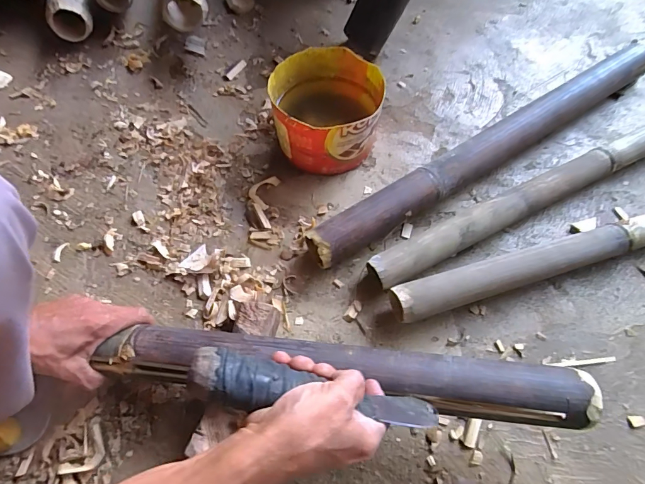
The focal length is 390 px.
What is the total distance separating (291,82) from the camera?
0.57 meters

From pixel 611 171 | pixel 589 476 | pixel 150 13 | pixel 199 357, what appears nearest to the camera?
pixel 199 357

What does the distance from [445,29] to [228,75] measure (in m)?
0.39

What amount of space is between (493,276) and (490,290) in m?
0.02

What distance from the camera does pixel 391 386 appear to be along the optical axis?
1.151 feet

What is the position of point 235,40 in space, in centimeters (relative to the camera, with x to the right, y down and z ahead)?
(-15.6, -36.1, 70.2)

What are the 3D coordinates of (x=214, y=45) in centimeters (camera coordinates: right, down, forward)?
(-19.1, -34.8, 69.6)

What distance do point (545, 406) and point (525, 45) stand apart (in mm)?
594

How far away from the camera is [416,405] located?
330 millimetres

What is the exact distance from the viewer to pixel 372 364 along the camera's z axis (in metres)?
0.36

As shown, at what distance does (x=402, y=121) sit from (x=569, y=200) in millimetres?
262

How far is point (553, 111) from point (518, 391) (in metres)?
0.41

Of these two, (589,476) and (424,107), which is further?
(424,107)

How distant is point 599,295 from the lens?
1.593ft

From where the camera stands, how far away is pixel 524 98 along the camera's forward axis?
62.3cm

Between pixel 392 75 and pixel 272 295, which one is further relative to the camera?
pixel 392 75

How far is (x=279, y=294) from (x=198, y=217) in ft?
0.52

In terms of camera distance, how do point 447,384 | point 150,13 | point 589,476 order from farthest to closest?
point 150,13
point 589,476
point 447,384

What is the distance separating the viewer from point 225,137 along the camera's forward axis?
1.968ft

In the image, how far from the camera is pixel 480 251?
514 millimetres

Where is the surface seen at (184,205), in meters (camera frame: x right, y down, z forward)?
(-0.192, -0.050, 0.545)

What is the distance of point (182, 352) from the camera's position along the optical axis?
381 millimetres

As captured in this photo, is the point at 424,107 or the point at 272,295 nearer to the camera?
the point at 272,295
